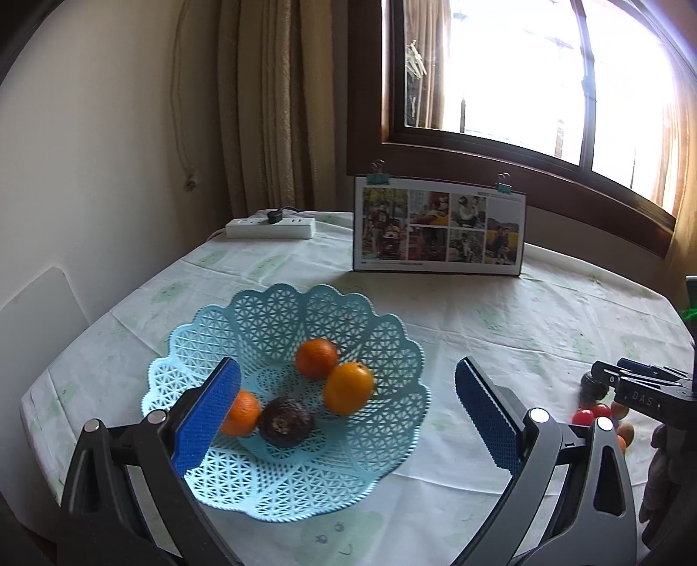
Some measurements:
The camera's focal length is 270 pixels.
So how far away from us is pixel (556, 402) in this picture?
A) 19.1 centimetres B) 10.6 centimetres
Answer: A)
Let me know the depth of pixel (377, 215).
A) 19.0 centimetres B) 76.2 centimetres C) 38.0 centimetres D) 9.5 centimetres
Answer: C)
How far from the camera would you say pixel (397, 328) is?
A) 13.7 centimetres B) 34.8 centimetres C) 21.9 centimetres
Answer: C)
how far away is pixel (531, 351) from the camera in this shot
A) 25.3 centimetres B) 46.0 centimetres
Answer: A)
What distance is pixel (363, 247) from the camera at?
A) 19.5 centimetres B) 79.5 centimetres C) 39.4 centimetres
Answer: C)
